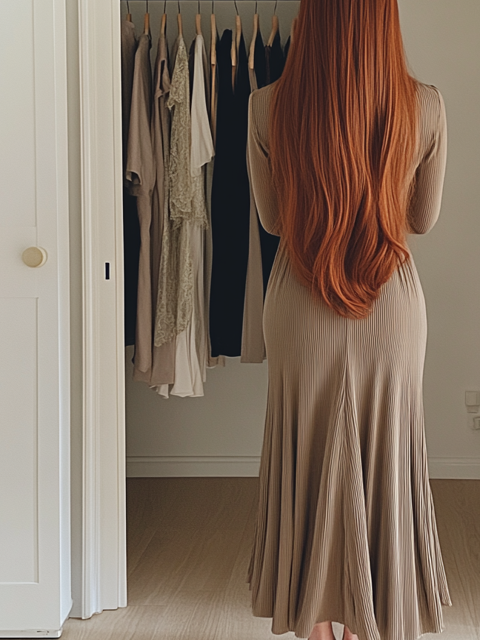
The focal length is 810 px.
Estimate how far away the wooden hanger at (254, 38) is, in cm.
275.0
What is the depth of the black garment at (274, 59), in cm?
277.9
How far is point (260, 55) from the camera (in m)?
2.777
